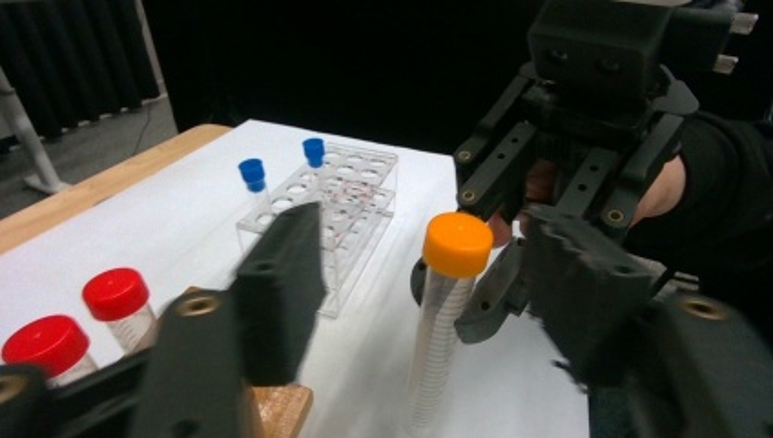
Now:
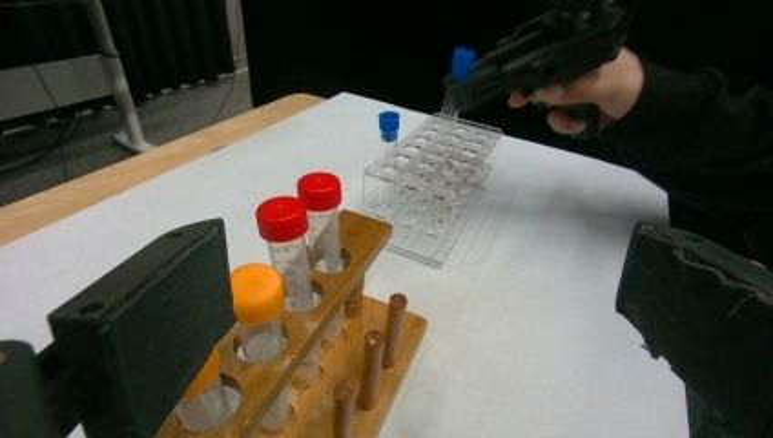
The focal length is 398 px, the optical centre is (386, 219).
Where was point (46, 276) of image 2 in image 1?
out of view
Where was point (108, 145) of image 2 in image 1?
[18, 189]
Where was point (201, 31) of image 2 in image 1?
[116, 57]
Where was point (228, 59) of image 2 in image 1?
[151, 83]
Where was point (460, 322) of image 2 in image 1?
[354, 381]
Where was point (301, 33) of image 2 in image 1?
[218, 54]
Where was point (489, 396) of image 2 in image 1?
out of view
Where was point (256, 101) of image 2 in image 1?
[180, 127]
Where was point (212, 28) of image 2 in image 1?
[128, 52]
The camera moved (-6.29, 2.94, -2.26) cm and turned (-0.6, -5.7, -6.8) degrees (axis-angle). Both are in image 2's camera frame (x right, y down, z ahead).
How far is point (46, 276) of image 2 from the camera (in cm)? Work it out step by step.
In image 1: out of view, so can't triangulate
Estimated depth ≈ 29.9 cm
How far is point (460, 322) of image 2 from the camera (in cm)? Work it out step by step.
In image 1: (354, 381)
Lens distortion: small
Corrected for the turn = (354, 381) rotated by (0.6, 5.7, 6.8) degrees = (375, 373)
Disparity in x = 375 - 460 = -85 px
Pixels from centre = 375 - 386 = -11 px
Depth = (focal length · move right - pixels from centre · move ahead) / disparity = (398 · (-6.29) - (-11) · (-2.26)) / (-85) = (-2503.42 - 24.86) / (-85) = -2528.28 / (-85) = 29.7 cm
